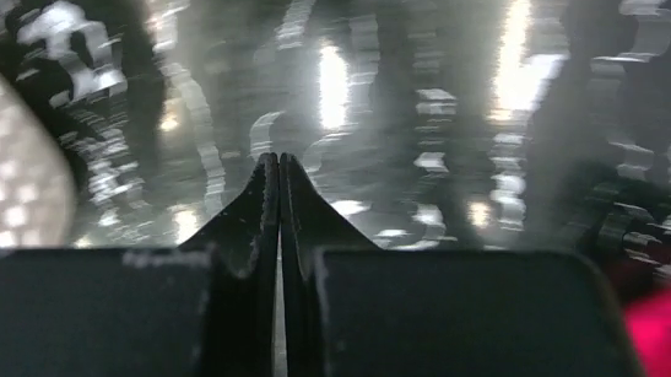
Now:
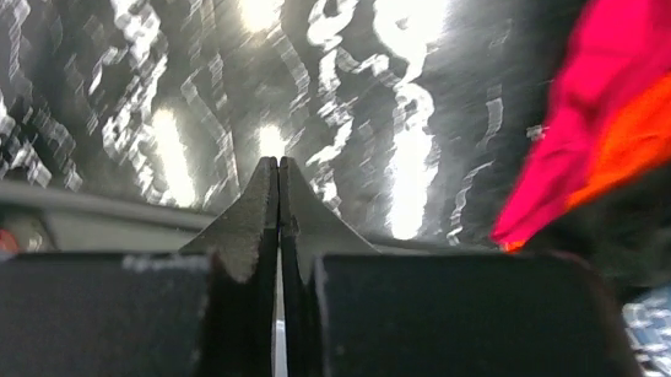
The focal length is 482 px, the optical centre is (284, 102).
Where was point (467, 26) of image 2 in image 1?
hidden
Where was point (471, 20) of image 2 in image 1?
hidden
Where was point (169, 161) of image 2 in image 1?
out of view
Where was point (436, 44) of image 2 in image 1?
hidden
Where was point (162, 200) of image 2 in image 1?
out of view
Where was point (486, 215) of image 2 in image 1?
out of view
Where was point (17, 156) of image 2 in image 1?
out of view
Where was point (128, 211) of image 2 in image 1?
out of view
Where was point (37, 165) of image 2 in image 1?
out of view
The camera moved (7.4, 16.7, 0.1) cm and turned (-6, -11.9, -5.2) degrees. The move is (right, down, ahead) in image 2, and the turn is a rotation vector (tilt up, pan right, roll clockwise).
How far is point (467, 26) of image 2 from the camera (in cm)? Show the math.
In image 1: hidden, so can't triangulate
Depth by eye ≈ 26.5 cm
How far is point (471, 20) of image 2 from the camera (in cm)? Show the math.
In image 1: hidden, so can't triangulate
Depth by eye ≈ 26.3 cm
